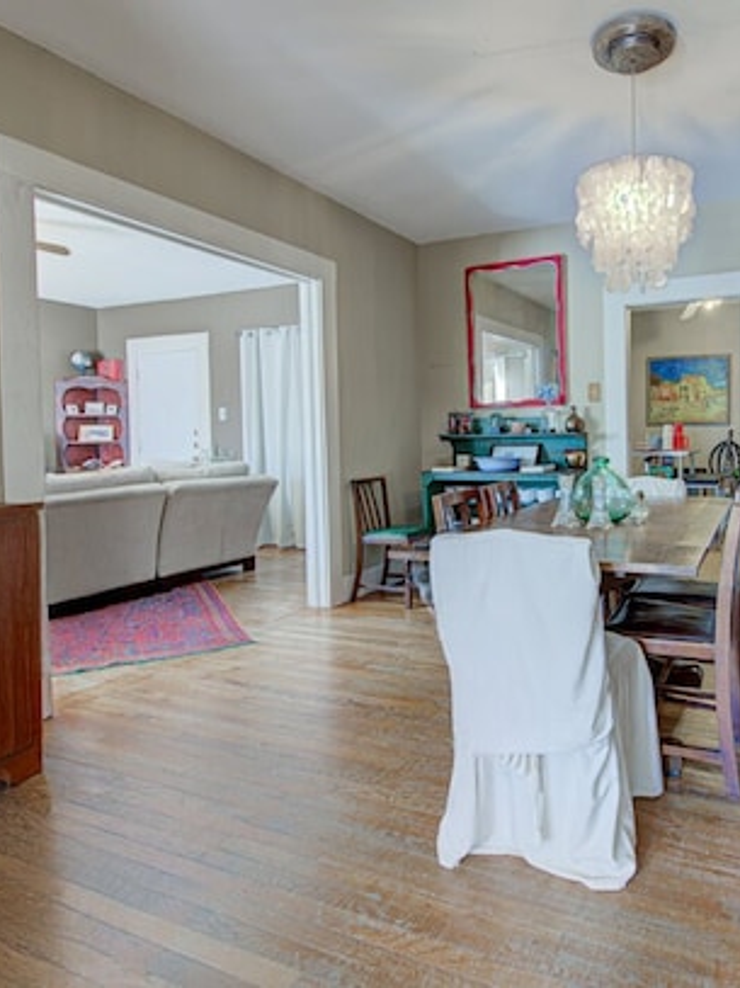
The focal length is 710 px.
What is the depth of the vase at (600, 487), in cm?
257.8
